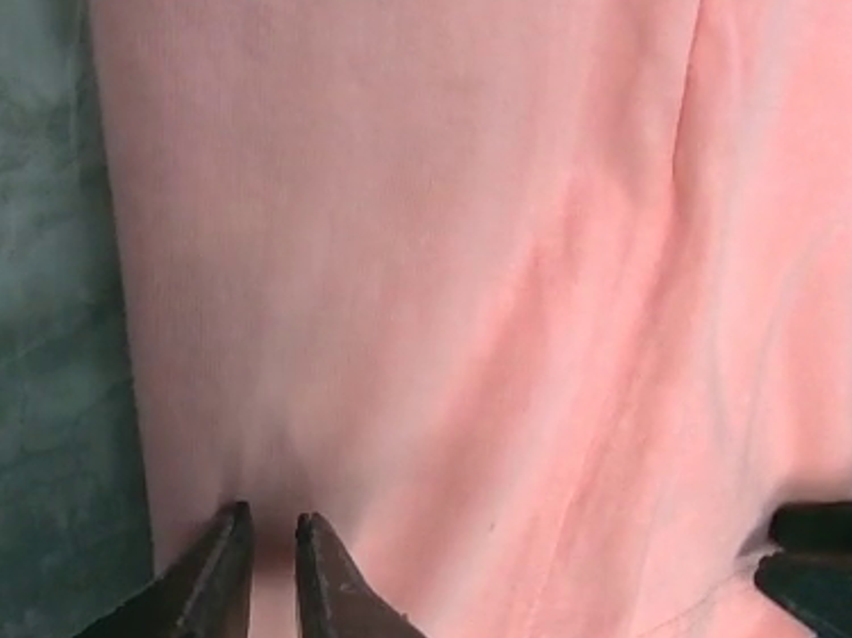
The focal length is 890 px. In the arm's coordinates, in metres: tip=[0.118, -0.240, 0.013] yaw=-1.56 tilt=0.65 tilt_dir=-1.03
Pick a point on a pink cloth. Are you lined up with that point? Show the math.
Pink cloth: pixel (553, 203)
Where the gripper would land, going straight down: (267, 528)
Gap right in the picture ≈ 0.057 m
Gap up in the picture ≈ 0.045 m
Picture right, in the arm's axes = (cos(yaw), sin(yaw)) = (cos(-1.56), sin(-1.56)) = (0.011, -1.000)
Picture up, in the arm's axes = (-sin(yaw), cos(yaw)) = (1.000, 0.011)
Move = gap right × picture right + gap up × picture up = 0.057 × (0.011, -1.000) + 0.045 × (1.000, 0.011) = (0.046, -0.057) m
New position = tip + move = (0.118, -0.240) + (0.046, -0.057) = (0.164, -0.297) m
Length of the move = √(0.046² + (-0.057)²) = 0.073 m
Lined up (within 0.02 m)? 0.073 ≥ 0.02, so no
